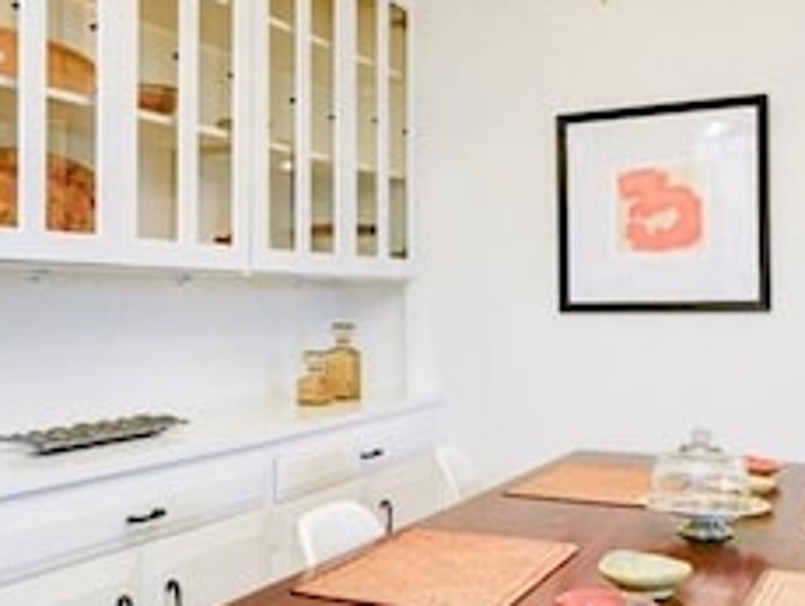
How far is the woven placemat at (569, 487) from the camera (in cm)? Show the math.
Edges: (507, 487), (650, 498)
Actual size ≈ 32.4 cm
Size in pixels = √((650 − 507)² + (498 − 487)²) = 143 px
Focal length ≈ 1020 px
Distance = focal length × actual size ÷ size in pixels = 1020 × 32.4 ÷ 143 = 231.1 cm
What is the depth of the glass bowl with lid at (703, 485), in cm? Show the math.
Edges: (661, 455), (740, 520)
Actual size ≈ 19.0 cm
Size in pixels = √((740 − 661)² + (520 − 455)²) = 102 px
Distance = focal length × actual size ÷ size in pixels = 1020 × 19.0 ÷ 102 = 190.0 cm
